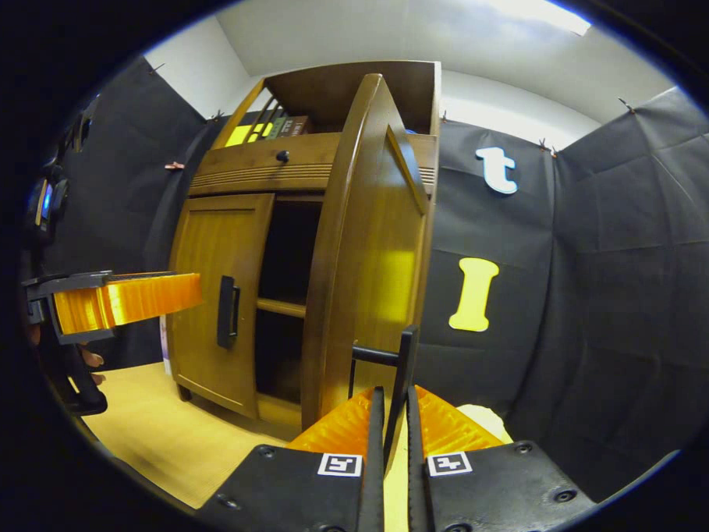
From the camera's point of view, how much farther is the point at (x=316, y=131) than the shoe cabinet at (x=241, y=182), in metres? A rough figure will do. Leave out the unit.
0.37
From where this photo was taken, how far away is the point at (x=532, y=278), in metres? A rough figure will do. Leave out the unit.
0.82
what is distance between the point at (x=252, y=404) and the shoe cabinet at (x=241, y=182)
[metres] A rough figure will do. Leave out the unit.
0.50
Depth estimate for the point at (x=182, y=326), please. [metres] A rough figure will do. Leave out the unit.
0.45
